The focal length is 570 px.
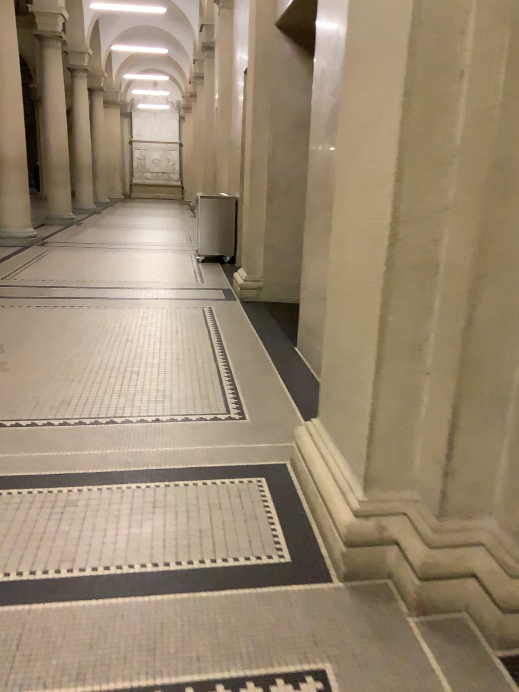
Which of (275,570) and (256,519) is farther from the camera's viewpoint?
(256,519)

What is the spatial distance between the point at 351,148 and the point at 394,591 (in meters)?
1.52

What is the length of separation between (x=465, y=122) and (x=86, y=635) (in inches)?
71.2

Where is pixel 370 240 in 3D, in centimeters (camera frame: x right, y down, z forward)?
(39, -35, 201)

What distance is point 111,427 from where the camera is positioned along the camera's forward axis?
3.00 metres

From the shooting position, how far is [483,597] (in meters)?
1.69

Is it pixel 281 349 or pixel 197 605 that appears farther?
pixel 281 349

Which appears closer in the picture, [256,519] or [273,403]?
[256,519]

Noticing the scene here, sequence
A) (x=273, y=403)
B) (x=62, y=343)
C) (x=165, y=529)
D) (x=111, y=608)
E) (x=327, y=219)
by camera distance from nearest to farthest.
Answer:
(x=111, y=608), (x=165, y=529), (x=273, y=403), (x=327, y=219), (x=62, y=343)

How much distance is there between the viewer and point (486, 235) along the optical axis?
154 cm

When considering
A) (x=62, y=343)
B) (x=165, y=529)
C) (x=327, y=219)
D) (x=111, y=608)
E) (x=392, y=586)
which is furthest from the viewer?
(x=62, y=343)

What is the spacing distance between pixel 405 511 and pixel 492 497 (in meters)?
0.28

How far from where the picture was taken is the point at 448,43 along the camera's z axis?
1.57 m

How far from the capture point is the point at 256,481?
252 cm

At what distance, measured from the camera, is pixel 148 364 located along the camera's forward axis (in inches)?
156

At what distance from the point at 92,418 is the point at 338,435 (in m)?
1.50

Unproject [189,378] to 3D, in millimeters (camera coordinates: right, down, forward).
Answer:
(-452, 262, 3729)

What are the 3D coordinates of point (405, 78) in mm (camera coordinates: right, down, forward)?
(410, -725, 1592)

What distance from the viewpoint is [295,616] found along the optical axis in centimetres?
175

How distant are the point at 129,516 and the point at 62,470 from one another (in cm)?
51

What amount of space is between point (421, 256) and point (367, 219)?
36 centimetres

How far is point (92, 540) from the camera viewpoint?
80.9 inches

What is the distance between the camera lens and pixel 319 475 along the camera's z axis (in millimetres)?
2307
